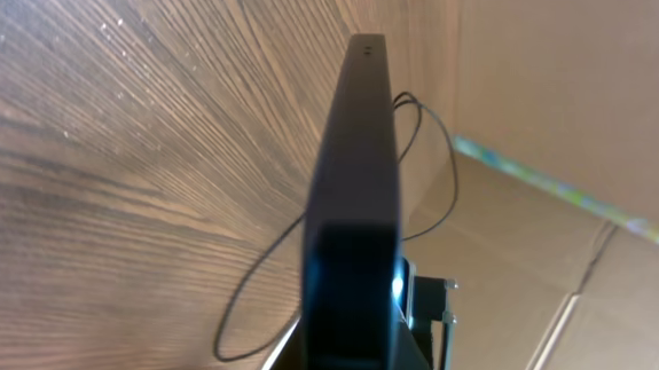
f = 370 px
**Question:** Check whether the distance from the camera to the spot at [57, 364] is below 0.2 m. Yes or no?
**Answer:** no

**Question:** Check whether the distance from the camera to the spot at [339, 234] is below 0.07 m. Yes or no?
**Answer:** yes

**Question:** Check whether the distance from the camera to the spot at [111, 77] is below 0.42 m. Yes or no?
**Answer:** yes

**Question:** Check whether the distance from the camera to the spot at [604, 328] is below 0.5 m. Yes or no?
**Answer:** no

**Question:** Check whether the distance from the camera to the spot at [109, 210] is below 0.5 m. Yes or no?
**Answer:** yes

